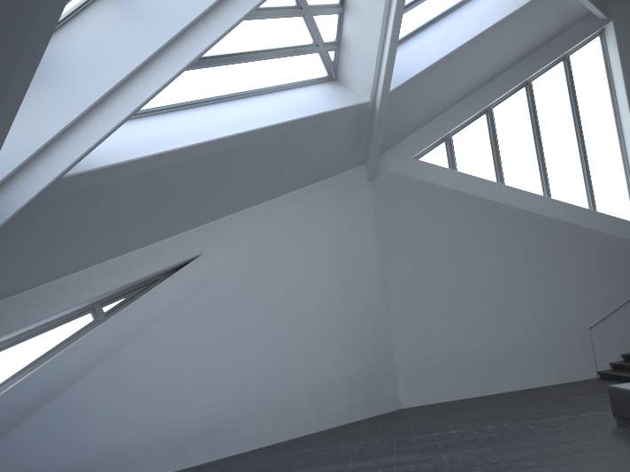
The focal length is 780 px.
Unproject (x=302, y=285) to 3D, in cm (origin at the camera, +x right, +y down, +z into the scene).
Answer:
(-26, 105, 1643)

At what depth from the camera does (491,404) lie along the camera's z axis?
16.6 meters

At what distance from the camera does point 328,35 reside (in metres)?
16.7

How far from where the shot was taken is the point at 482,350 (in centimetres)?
1918

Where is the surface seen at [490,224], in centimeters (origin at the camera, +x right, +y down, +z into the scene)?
(447, -30, 1978)

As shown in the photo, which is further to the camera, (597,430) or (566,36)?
(566,36)

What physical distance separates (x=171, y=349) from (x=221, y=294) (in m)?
1.62

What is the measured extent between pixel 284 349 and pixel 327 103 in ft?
17.1

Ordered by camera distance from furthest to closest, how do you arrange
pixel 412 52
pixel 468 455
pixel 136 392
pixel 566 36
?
pixel 566 36 > pixel 412 52 > pixel 136 392 > pixel 468 455

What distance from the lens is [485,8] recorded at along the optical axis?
62.3 feet

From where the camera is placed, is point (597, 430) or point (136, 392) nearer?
point (597, 430)

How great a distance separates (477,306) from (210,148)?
8870mm

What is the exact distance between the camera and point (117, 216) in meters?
12.5

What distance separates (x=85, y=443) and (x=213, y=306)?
3509mm

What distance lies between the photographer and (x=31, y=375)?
37.1 feet

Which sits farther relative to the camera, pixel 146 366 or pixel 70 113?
pixel 146 366

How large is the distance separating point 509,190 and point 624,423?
1009 cm

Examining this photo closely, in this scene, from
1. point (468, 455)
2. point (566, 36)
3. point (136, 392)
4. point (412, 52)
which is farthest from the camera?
point (566, 36)

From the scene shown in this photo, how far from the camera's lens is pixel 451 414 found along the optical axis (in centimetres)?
1559

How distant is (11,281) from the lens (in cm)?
1141

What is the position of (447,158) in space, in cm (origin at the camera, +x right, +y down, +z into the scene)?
(348, -203, 2048)

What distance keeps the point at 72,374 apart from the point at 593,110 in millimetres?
16003

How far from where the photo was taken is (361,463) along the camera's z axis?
10850 millimetres
